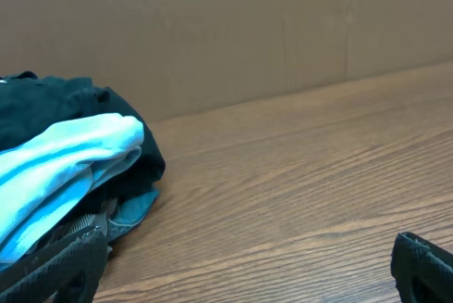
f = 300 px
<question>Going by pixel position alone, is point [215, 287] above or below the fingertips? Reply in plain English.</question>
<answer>Point [215, 287] appears below the fingertips in the image.</answer>
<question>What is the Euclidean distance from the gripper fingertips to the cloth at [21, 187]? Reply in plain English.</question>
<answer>Distance from the fingertips to the cloth at [21, 187]: 226 millimetres.</answer>
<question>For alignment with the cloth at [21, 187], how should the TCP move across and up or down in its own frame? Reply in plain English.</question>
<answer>Move the gripper 180 millimetres left and 66 millimetres down.</answer>
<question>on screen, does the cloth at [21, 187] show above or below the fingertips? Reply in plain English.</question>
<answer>The cloth at [21, 187] appears above the fingertips in the camera image.</answer>
